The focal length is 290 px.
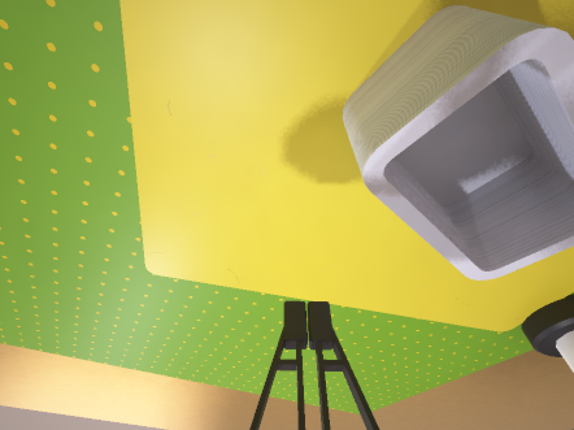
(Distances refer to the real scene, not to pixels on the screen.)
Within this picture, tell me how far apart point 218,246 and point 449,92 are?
174 millimetres

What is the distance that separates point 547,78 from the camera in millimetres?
89

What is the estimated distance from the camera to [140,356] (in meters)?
0.35

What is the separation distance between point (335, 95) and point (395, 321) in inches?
9.32

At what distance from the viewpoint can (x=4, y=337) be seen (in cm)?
32.1

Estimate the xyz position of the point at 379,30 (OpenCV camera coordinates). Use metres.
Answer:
(0.040, -0.080, 0.127)

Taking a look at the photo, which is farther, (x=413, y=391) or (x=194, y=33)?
(x=413, y=391)

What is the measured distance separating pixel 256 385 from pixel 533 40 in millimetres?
458

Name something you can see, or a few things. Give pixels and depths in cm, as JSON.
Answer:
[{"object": "bin", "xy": [492, 150], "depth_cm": 16.1}]

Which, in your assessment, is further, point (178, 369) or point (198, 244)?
point (178, 369)

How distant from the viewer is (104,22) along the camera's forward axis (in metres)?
0.12

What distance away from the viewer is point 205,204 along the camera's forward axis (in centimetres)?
19.0

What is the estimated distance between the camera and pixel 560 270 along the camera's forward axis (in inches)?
9.20

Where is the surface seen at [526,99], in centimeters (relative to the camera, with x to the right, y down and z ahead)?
(9.4, -4.5, 11.6)

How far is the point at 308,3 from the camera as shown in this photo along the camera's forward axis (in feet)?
0.40

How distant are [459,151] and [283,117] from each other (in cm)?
9.8

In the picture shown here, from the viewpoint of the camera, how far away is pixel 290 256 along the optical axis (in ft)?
0.74

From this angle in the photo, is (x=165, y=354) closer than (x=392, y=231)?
No
